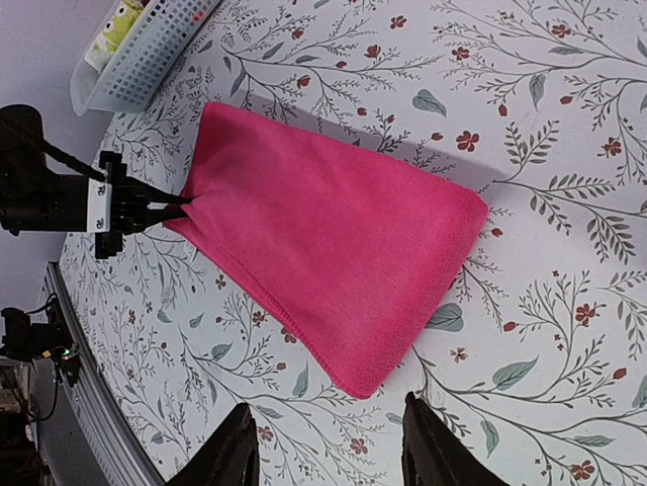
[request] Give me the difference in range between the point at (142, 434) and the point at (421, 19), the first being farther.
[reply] about 9.7 centimetres
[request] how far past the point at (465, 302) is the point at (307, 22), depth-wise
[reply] about 11.7 centimetres
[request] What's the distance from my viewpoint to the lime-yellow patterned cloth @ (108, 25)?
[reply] about 43.3 centimetres
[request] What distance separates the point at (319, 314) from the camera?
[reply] about 24.3 centimetres
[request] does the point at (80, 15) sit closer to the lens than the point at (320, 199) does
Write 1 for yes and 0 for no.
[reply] 0
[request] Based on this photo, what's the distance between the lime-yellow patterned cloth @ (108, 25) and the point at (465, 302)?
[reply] about 65.8 centimetres
